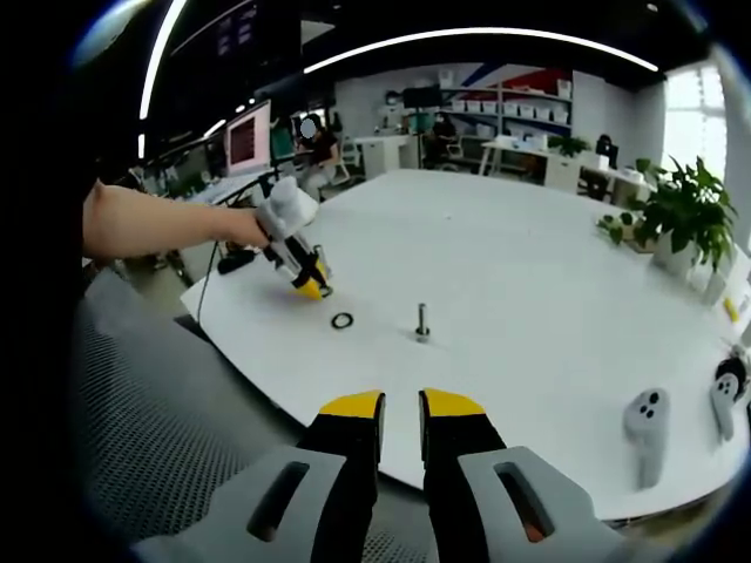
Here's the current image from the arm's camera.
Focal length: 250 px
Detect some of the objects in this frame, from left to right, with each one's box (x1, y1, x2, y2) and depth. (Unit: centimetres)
white desk: [185, 169, 271, 204], 64.5 cm
white desk: [202, 170, 749, 520], 38.7 cm
computer monitor: [224, 101, 271, 177], 68.8 cm
white desk: [352, 135, 419, 179], 330.9 cm
metal bolt: [415, 304, 429, 342], 32.5 cm
white storage bin: [439, 69, 454, 88], 400.3 cm
white storage bin: [482, 101, 498, 114], 388.7 cm
white storage bin: [535, 107, 553, 121], 331.8 cm
green potted plant: [548, 136, 591, 158], 220.2 cm

